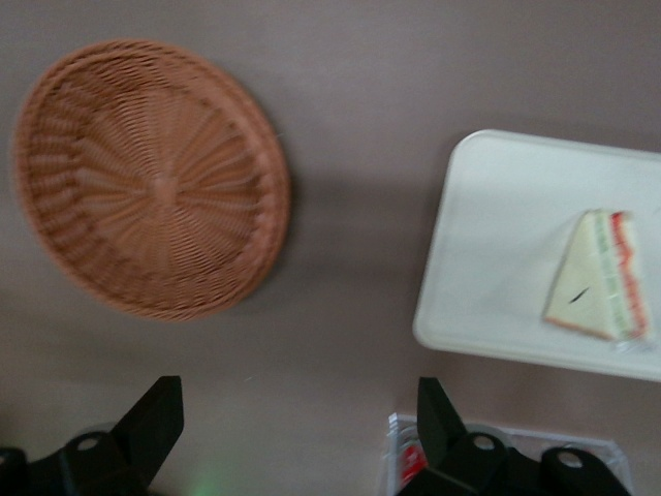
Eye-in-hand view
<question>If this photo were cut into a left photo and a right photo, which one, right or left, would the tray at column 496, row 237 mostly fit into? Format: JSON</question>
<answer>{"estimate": "right"}</answer>
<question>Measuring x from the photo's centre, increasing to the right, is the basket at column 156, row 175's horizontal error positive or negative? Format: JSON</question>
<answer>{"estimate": "negative"}</answer>
